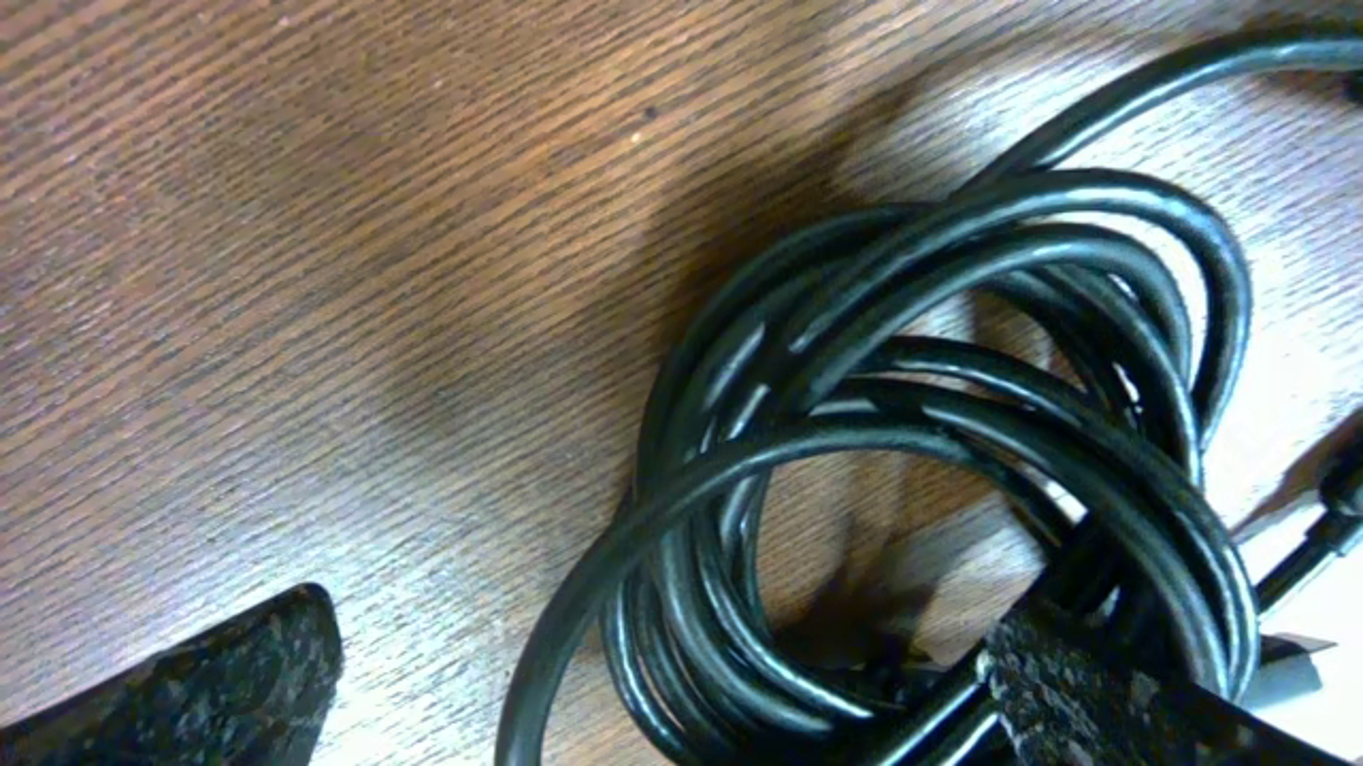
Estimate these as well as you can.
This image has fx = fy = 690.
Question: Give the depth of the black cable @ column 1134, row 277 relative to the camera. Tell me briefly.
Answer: Looks like 4 in.

